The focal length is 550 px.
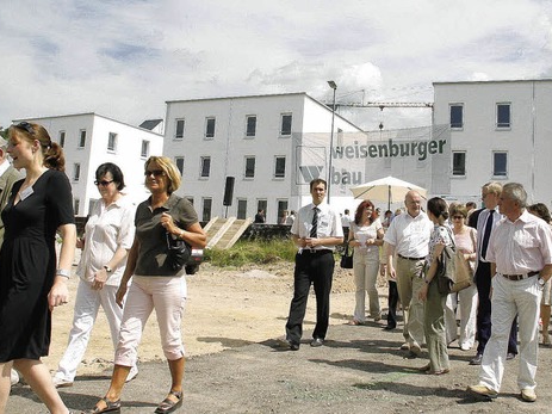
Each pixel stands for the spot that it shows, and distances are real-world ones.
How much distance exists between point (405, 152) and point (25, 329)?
2907cm

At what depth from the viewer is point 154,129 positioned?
6301 centimetres

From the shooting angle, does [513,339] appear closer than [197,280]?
Yes

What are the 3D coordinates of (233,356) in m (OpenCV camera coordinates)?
(-0.51, 1.77, 6.58)

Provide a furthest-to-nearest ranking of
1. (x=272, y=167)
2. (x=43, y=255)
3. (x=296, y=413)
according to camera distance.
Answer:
(x=272, y=167), (x=296, y=413), (x=43, y=255)

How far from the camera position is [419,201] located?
695 cm

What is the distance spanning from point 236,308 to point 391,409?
6.92 meters

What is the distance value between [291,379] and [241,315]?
4.90 m

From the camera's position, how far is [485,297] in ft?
21.0

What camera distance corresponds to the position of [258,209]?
41.5 metres

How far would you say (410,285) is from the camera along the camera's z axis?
263 inches

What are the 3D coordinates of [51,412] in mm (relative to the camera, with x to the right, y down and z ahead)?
(-1329, 1219, 3345)

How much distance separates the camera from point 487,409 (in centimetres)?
456

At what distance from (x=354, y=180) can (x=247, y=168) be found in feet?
38.7

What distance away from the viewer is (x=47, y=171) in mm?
3561

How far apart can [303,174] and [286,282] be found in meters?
17.3

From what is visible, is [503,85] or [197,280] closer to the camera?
[197,280]

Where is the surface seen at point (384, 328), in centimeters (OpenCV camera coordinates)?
(175, 196, 880)

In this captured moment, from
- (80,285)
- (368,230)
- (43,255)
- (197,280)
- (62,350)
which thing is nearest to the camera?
(43,255)

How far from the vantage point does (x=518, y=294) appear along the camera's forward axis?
4.91m

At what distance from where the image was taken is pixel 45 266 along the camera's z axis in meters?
3.37

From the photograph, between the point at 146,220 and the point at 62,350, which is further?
the point at 62,350

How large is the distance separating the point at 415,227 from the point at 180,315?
3.68 metres
